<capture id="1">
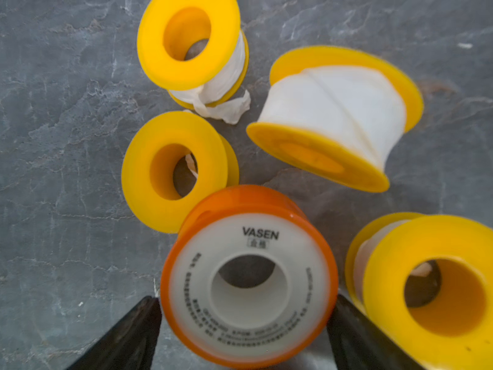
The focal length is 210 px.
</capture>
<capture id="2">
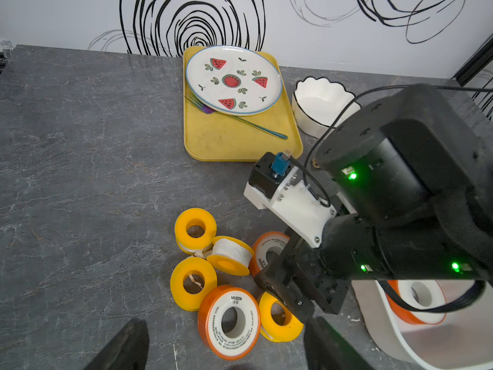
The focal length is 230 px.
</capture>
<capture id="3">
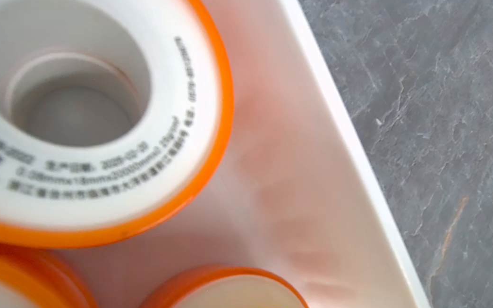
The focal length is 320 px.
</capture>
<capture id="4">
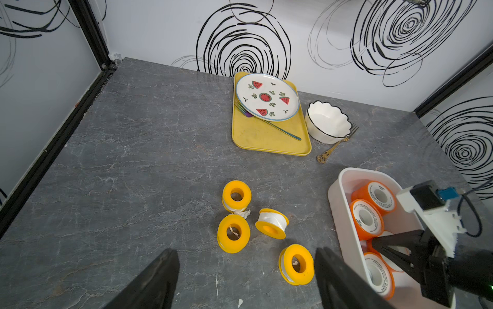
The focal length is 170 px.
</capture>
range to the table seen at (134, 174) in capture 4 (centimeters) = 35.1
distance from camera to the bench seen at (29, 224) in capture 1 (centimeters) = 15.1
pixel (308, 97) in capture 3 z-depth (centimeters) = 9.1
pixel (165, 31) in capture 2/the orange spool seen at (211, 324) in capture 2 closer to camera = orange spool seen at (211, 324) in capture 2
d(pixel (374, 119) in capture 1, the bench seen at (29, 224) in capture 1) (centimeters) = 22.5
